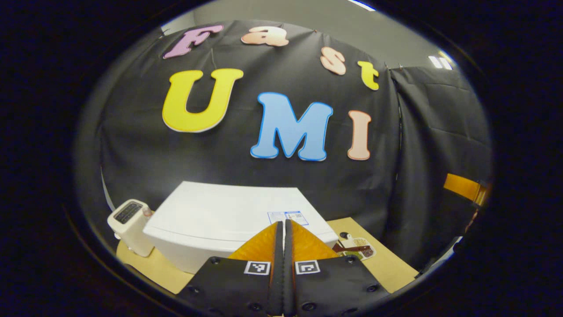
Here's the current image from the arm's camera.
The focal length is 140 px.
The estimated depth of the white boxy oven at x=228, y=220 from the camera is 26.9 centimetres.
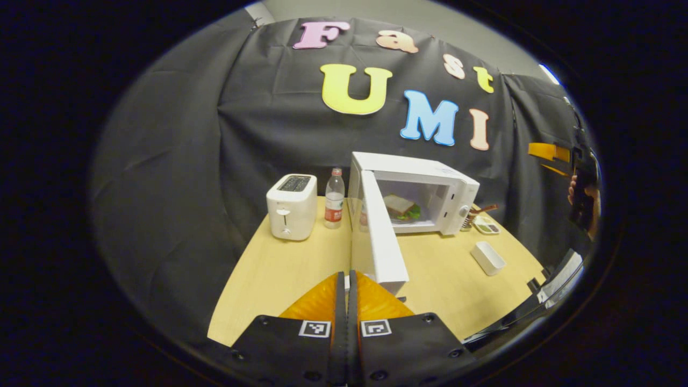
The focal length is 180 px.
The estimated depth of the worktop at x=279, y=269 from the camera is 40.8 centimetres.
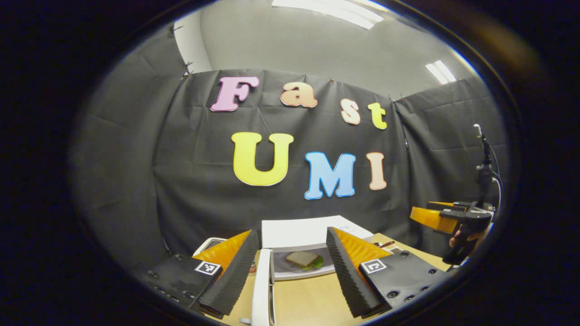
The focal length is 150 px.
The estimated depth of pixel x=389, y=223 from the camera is 89.2 centimetres.
